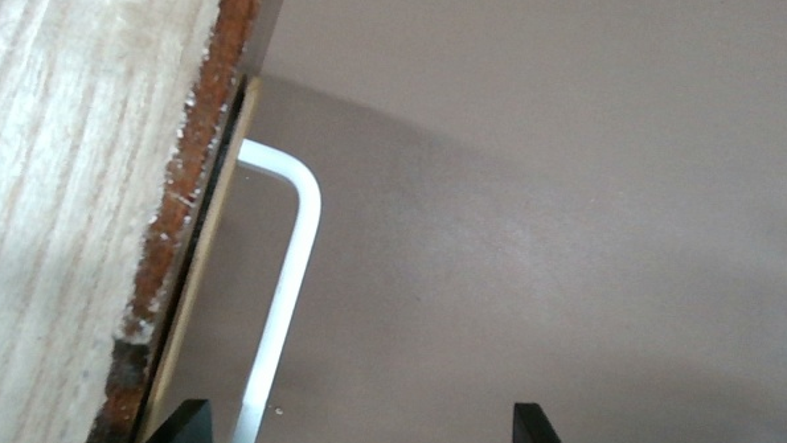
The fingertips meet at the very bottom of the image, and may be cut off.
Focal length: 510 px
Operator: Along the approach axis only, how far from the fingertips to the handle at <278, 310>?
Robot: 13.8 centimetres.
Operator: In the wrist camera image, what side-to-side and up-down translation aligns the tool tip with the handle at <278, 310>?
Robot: Left by 5.8 centimetres; up by 0.6 centimetres.
